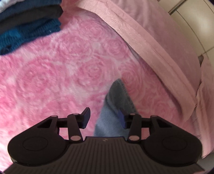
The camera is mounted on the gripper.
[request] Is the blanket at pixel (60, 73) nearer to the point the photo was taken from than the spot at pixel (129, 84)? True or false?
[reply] True
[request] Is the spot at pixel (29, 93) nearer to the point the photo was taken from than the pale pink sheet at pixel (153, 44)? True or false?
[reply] True
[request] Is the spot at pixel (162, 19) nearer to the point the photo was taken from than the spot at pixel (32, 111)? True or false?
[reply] False
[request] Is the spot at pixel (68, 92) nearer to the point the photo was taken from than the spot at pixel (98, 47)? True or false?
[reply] True
